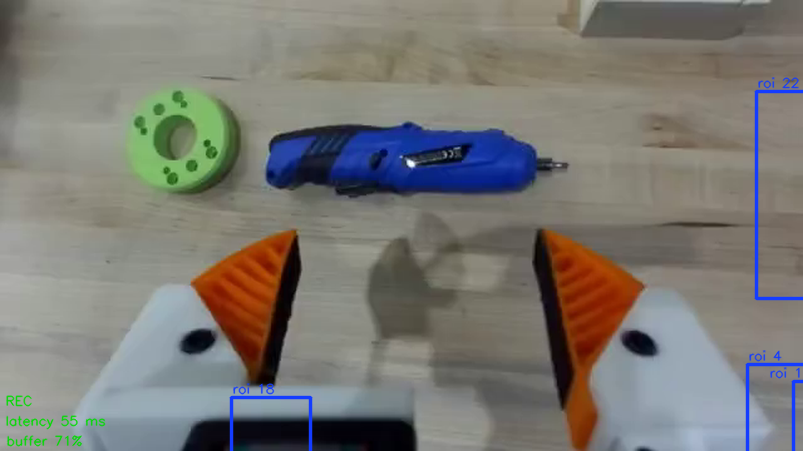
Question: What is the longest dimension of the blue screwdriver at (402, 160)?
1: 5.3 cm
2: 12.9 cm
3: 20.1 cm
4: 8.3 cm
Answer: 3

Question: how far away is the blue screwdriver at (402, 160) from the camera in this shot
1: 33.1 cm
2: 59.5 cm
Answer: 1

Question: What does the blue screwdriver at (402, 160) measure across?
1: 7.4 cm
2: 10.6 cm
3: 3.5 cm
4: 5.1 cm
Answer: 4

